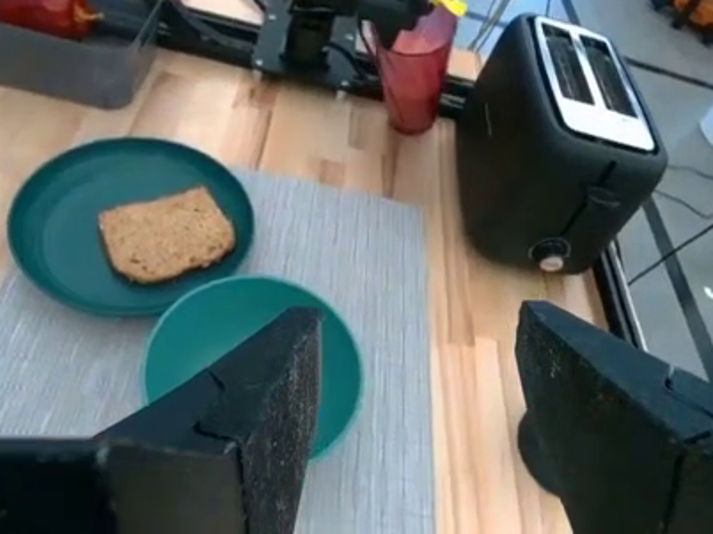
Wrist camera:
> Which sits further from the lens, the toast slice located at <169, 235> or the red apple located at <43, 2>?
the red apple
